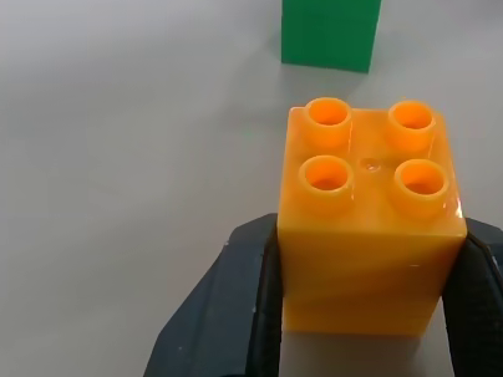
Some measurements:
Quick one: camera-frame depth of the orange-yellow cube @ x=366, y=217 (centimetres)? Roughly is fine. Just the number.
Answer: 9
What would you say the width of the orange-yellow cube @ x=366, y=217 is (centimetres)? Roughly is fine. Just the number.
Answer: 3
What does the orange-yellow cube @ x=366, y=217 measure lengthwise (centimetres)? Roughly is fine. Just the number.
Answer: 5
